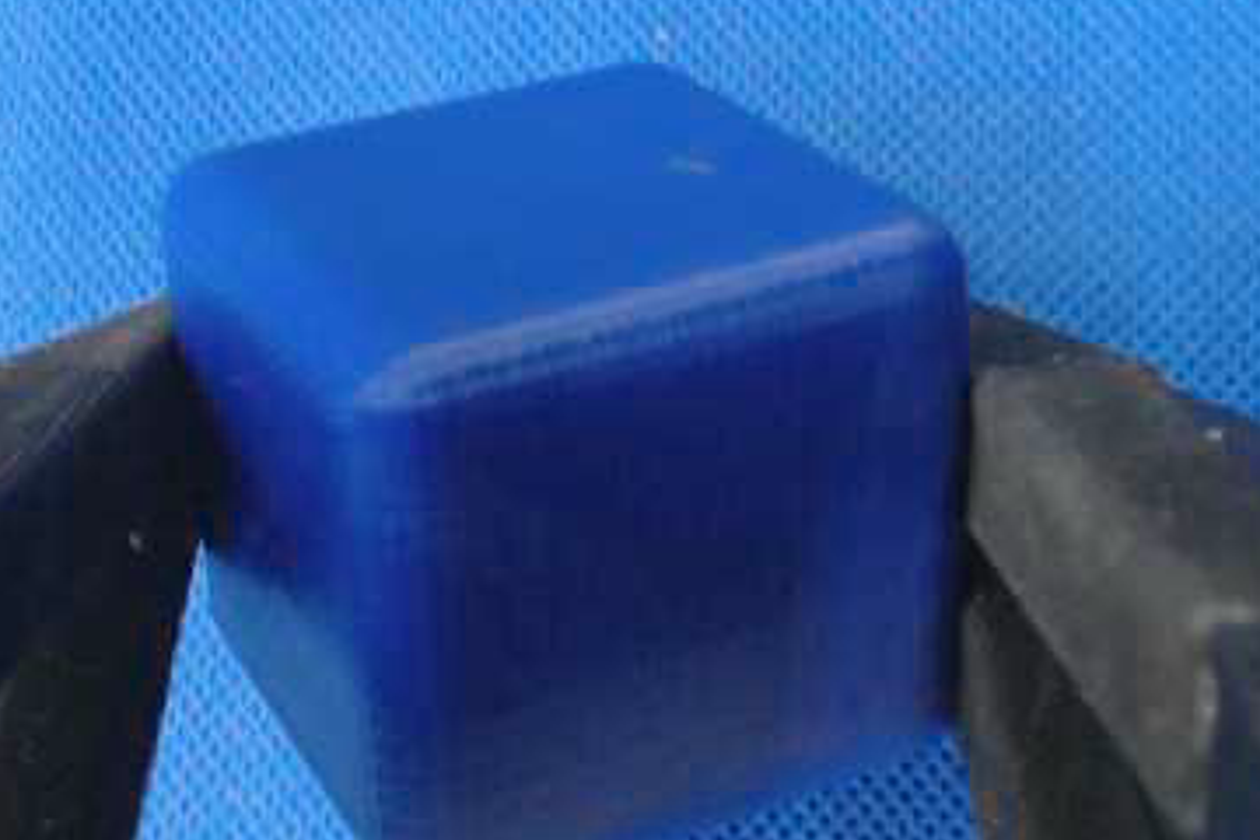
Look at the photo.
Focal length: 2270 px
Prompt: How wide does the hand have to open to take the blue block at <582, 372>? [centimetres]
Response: About 4.7 cm, judging by the image.

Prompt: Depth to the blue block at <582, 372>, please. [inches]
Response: Estimated at 4.5 in.

